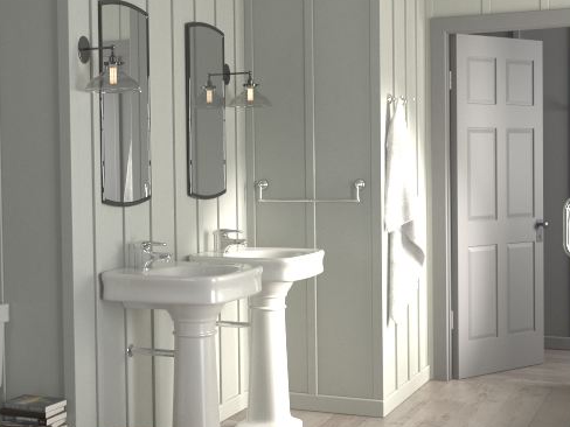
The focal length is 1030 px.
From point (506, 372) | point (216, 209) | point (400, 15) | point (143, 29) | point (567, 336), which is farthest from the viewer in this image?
point (567, 336)

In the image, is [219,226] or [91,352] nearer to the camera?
[91,352]

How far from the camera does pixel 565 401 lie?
583 cm

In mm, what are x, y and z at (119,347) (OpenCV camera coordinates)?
(-710, 573, 4394)

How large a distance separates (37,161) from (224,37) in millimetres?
1631

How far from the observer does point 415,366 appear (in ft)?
20.1

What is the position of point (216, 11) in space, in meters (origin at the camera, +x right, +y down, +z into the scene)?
(-0.35, -1.04, 5.26)

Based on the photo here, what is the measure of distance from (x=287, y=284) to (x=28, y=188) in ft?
4.78

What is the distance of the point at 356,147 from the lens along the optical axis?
5441 millimetres

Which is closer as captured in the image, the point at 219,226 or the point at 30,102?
the point at 30,102

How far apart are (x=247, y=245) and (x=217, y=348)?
640 millimetres

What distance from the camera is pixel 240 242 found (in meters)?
5.12

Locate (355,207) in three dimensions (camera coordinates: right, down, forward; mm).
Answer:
(367, -35, 5461)

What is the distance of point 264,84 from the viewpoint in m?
5.61

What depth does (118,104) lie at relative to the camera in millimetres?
4332

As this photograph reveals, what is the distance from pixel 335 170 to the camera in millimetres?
5489

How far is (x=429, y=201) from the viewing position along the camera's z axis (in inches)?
250

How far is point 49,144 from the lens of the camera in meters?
4.06

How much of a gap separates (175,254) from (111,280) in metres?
0.73

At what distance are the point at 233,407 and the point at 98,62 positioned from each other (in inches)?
84.7

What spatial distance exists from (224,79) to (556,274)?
127 inches

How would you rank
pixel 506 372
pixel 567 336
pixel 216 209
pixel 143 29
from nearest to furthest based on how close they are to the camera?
pixel 143 29, pixel 216 209, pixel 506 372, pixel 567 336

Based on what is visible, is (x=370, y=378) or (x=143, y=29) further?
(x=370, y=378)
